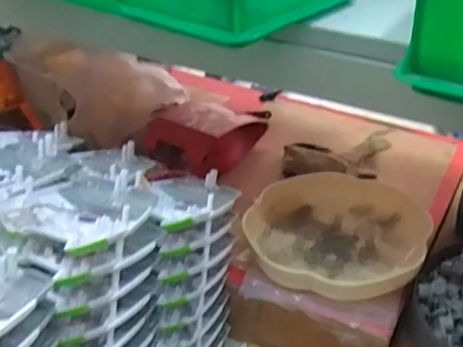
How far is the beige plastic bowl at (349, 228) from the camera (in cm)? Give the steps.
Opposite edges: (241, 226), (433, 226)
Physical size ≈ 21.8 cm
Size in the image = 433 − 241 = 192 px
Focal length ≈ 570 px
Distance = focal length × physical size / size in the image = 570 × 21.8 / 192 = 64.7 cm
